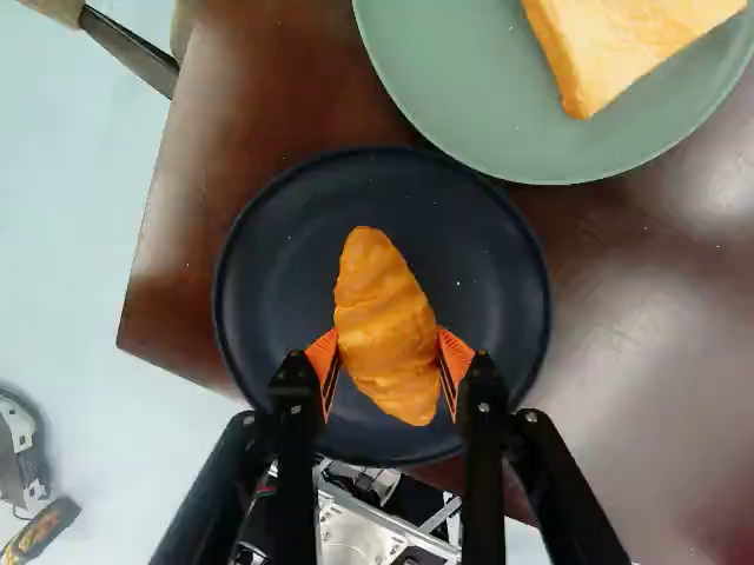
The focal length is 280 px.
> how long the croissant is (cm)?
I make the croissant about 11.5 cm.
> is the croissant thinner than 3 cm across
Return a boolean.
False
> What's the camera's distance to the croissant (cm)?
The croissant sits about 16.2 cm away.
